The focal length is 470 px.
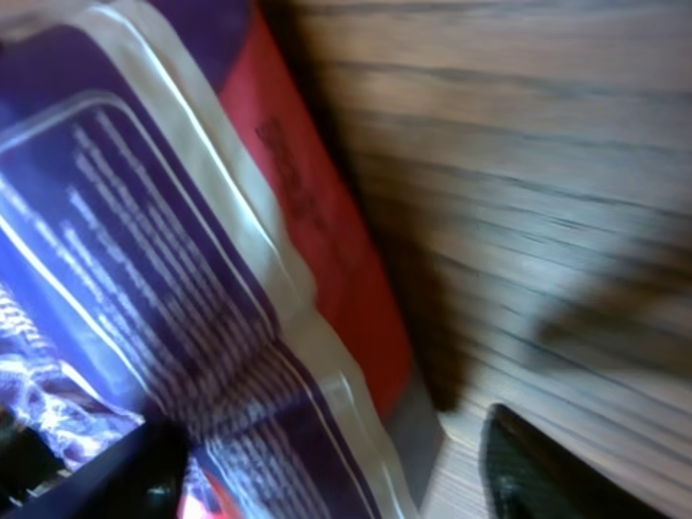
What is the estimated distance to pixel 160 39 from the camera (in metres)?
0.07

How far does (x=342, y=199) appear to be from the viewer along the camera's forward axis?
0.303ft

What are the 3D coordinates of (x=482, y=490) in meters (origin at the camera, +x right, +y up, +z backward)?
(0.041, -0.070, -0.143)

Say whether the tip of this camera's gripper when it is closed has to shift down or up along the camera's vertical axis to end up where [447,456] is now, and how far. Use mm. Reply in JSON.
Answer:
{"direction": "down", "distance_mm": 25}

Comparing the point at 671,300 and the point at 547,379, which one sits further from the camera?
the point at 547,379

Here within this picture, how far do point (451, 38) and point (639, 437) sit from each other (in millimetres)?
85

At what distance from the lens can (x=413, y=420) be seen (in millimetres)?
113

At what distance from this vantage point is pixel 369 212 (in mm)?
98

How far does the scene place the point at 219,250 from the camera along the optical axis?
0.08 meters

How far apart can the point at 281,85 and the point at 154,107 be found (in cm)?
2.2

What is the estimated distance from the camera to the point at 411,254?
0.10 meters

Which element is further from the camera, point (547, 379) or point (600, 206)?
point (547, 379)

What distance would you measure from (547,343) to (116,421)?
0.273 ft

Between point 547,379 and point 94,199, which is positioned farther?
point 547,379

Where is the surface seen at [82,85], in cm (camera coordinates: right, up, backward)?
(-3.8, 2.5, -6.5)

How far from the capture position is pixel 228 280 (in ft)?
0.26

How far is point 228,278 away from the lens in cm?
7.8

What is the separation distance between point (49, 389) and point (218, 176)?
5.4 cm

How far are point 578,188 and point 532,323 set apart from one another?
0.03 meters

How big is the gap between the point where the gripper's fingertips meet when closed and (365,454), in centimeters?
0.8

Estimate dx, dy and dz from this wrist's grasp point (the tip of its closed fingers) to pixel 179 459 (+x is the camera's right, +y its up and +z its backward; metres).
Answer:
(-0.029, -0.003, 0.008)

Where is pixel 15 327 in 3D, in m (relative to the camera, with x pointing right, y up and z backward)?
(-0.059, -0.012, -0.082)

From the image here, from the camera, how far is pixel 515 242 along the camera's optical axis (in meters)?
0.08

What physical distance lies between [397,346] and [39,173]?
0.08m

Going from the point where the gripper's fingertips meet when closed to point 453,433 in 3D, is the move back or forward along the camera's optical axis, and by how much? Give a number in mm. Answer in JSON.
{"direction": "forward", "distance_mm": 37}
